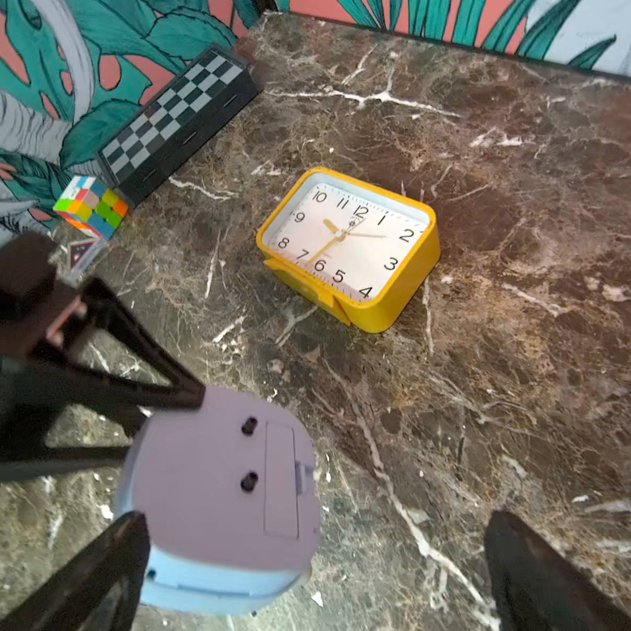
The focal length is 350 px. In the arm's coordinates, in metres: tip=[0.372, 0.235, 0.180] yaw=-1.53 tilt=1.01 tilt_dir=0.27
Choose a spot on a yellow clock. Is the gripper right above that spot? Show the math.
Yellow clock: pixel (352, 245)
Where the gripper would land: (403, 532)
Offset right in the image ~ -0.015 m
Offset up in the image ~ 0.203 m
Image right, in the arm's axes = (cos(yaw), sin(yaw)) = (cos(-1.53), sin(-1.53)) = (0.041, -0.999)
Image up, in the arm's axes = (-sin(yaw), cos(yaw)) = (0.999, 0.041)
Move = offset right * image right + offset up * image up = -0.015 * (0.041, -0.999) + 0.203 * (0.999, 0.041) = (0.202, 0.023) m
New position = tip + move = (0.372, 0.235) + (0.202, 0.023) = (0.574, 0.258) m
Distance to move = sqrt(0.202**2 + 0.023**2) = 0.203 m
Lined up (within 0.02 m)? 0.203 >= 0.02, so no
